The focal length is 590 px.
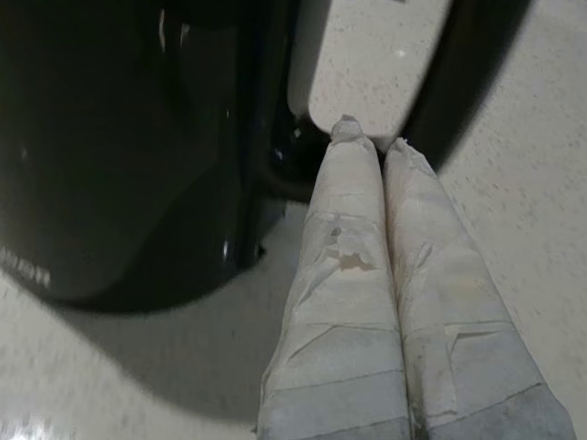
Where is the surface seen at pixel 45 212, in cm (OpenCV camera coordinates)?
(-7.7, -0.2, 18.6)

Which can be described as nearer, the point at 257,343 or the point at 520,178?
the point at 257,343

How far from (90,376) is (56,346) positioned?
0.019 metres

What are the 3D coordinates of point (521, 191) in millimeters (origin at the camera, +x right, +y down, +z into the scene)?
(132, -16, 335)

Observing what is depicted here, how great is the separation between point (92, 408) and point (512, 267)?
0.687 feet

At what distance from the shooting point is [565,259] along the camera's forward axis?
1.020ft

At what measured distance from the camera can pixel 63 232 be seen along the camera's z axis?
7.62 inches

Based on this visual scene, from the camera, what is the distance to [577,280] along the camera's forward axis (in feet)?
0.998

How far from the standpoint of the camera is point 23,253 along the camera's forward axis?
0.708 feet

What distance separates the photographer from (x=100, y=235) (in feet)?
0.632

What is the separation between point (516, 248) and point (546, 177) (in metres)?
0.063

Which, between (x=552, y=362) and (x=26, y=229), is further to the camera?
(x=552, y=362)

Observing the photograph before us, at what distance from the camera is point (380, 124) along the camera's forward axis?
35.1 cm

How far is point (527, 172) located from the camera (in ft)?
1.131

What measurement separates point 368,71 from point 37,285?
0.777ft

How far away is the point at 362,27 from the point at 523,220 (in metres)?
0.177

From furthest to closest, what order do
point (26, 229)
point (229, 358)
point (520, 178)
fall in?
point (520, 178), point (229, 358), point (26, 229)

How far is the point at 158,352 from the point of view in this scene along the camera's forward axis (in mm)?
245

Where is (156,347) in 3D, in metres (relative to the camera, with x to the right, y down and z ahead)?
(-0.056, 0.052, 0.246)

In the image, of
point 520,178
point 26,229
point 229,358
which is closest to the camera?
point 26,229

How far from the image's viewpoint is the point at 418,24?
0.415m
